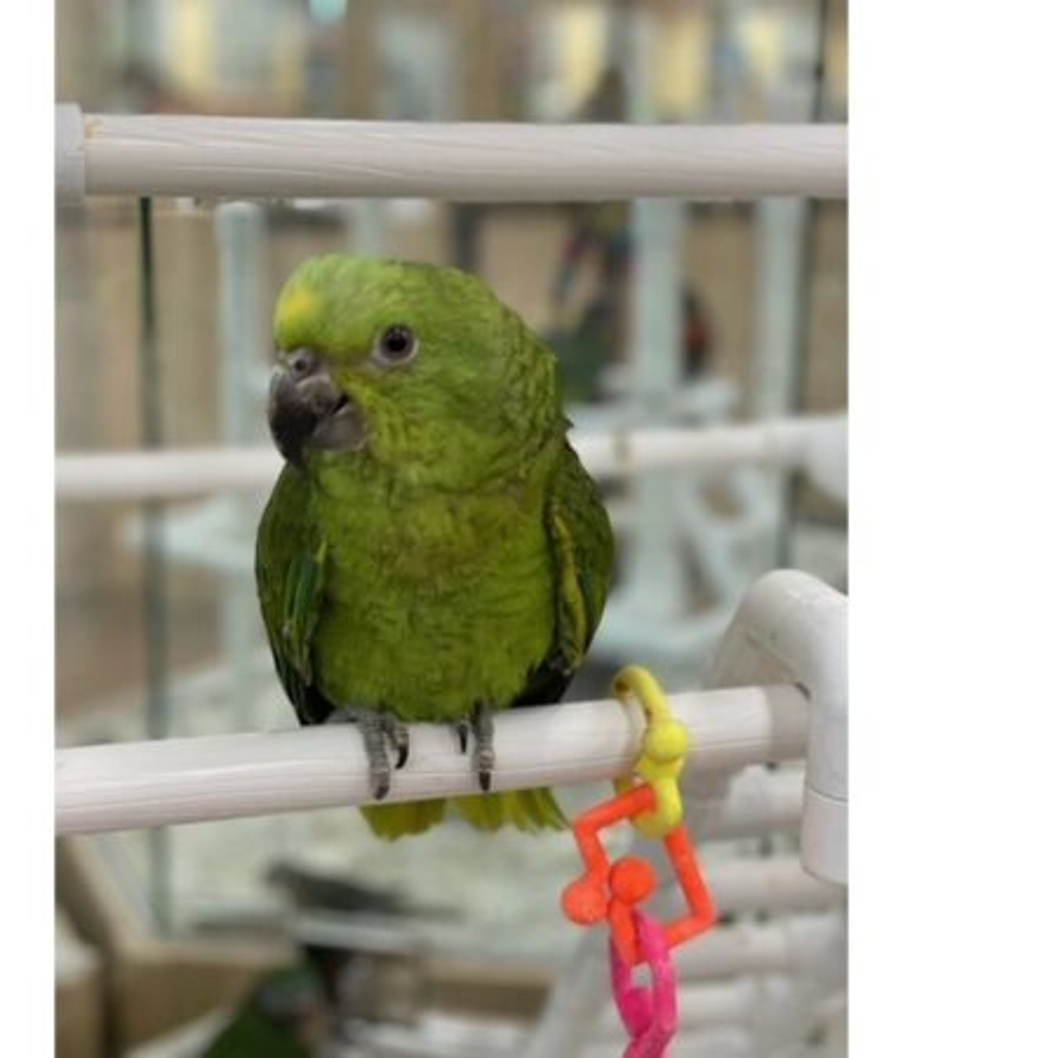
From the image, the width of the white cage bar at (445,161) is estimated at 1 in.
Along the camera's viewing axis, the white cage bar at (445,161) is 26 in out.
